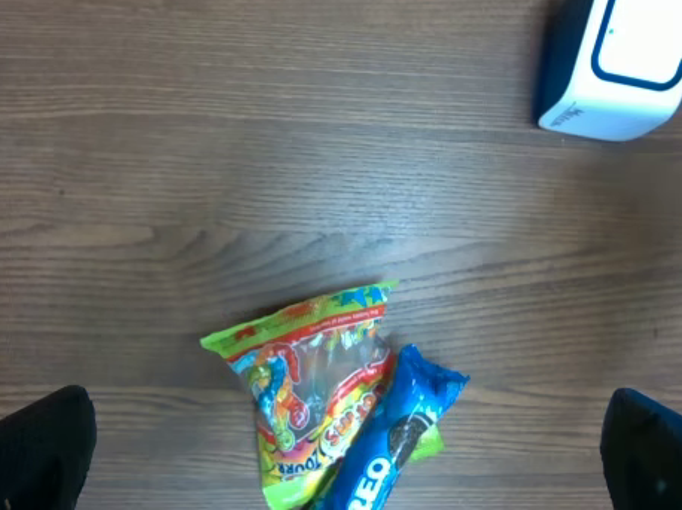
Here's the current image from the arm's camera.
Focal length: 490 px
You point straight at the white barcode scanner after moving twenty centimetres right and six centimetres up.
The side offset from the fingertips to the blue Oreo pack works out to six centimetres right.
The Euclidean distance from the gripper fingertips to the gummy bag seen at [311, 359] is twenty-four centimetres.
